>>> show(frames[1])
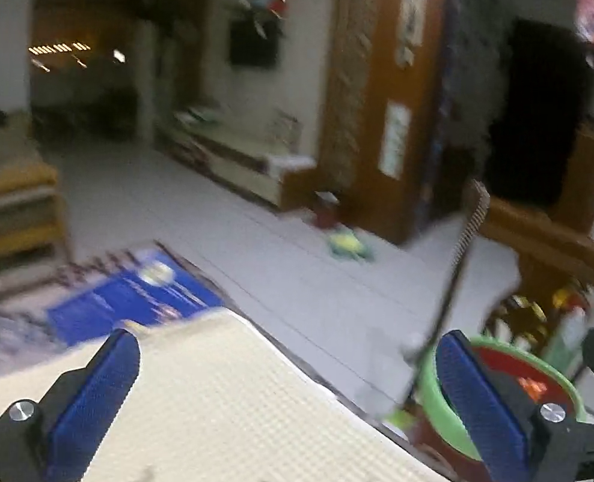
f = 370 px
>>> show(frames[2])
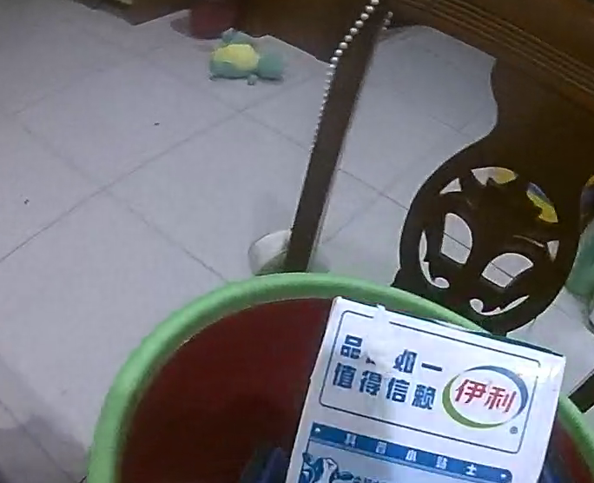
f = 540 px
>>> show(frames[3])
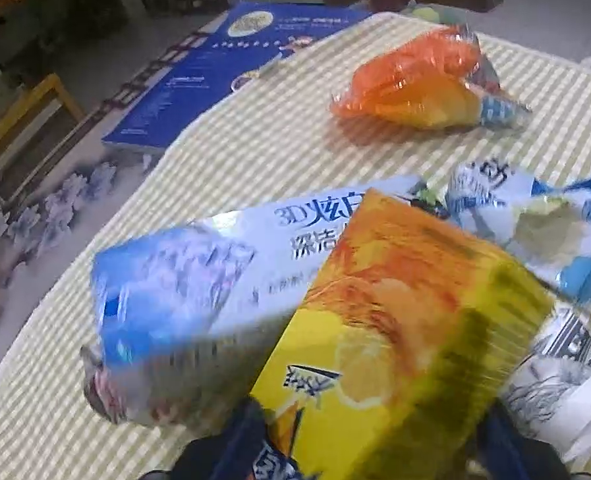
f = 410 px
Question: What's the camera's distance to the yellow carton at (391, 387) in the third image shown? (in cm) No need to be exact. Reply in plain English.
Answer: Somewhere near 8 centimeters.

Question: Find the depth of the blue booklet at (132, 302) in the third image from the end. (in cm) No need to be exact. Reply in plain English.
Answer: Estimated at 56 centimeters.

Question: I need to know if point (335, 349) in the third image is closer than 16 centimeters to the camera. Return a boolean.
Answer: True

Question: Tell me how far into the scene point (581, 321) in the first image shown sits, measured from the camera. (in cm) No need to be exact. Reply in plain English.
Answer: Close to 135 centimeters.

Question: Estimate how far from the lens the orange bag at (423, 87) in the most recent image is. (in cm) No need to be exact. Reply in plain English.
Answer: About 22 centimeters.

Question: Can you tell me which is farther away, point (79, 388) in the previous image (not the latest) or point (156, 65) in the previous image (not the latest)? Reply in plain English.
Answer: Point (156, 65) in the previous image (not the latest) sits farther back.

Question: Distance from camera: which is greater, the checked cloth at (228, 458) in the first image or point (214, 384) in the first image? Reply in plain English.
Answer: I'd go with point (214, 384) in the first image.

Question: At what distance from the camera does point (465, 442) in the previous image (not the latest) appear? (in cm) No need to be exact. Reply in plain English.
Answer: Looks like 10 centimeters.

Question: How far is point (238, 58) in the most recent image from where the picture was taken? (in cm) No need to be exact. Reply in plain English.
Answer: Somewhere near 39 centimeters.

